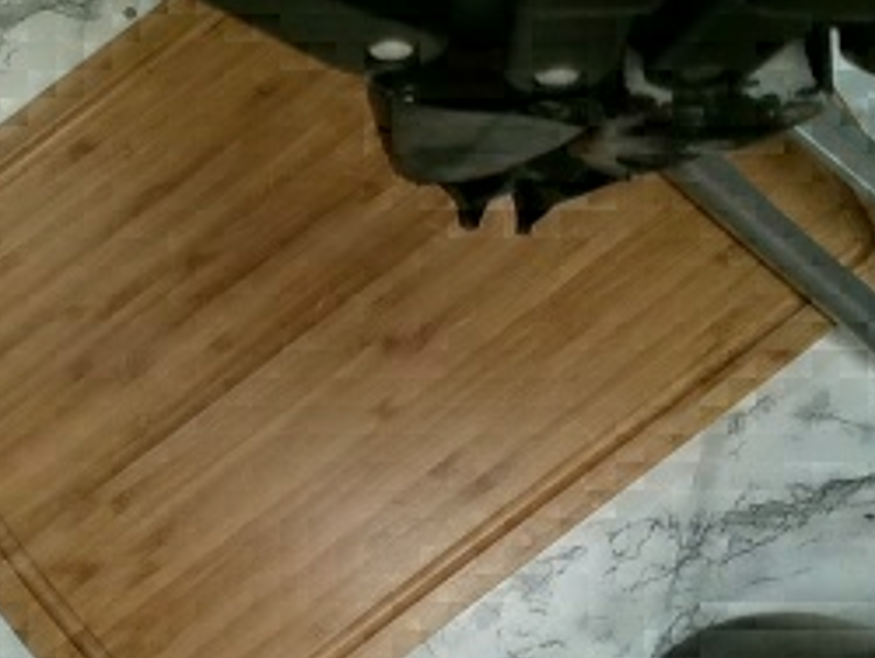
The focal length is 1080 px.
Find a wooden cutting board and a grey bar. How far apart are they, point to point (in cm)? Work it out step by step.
Wooden cutting board: at (341, 421), depth ~ 46.6 cm
Grey bar: at (848, 302), depth ~ 44.0 cm
Difference across the image ~ 21.1 cm
Depth difference = 46.6 - 44.0 = 2.6 cm
Straight-line distance = sqrt(difference across the image**2 + depth difference**2) = sqrt(21.1**2 + 2.6**2) = 21.3 cm
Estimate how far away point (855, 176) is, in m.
0.445
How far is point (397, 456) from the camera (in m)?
0.463
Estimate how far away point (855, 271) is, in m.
0.459
